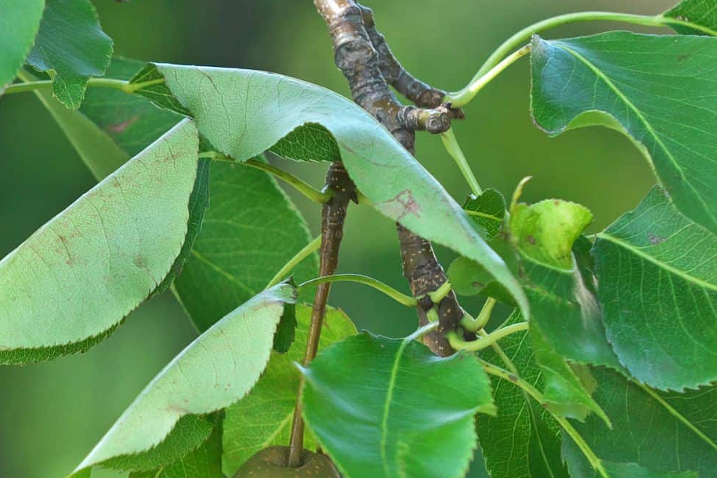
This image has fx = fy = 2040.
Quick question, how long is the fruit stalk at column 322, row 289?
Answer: 76 mm
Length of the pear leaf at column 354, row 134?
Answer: 103 mm
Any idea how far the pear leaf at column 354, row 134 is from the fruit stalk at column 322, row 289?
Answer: 53 mm
